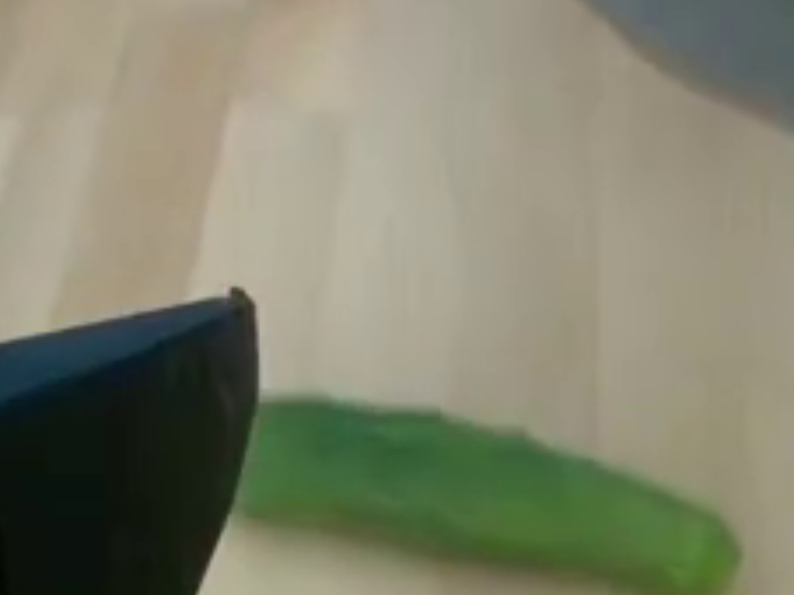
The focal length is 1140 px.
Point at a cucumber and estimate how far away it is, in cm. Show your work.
Position in the image: (421, 481)
Edges: (483, 559), (507, 432)
Apparent size = sqrt((507 - 483)^2 + (559 - 432)^2) = 129 px
Real size: about 3.5 cm
Depth = focal length * real size / apparent size = 1140 * 3.5 / 129 = 30.9 cm
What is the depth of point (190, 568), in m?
0.092
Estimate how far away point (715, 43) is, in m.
0.433
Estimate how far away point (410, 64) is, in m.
0.440
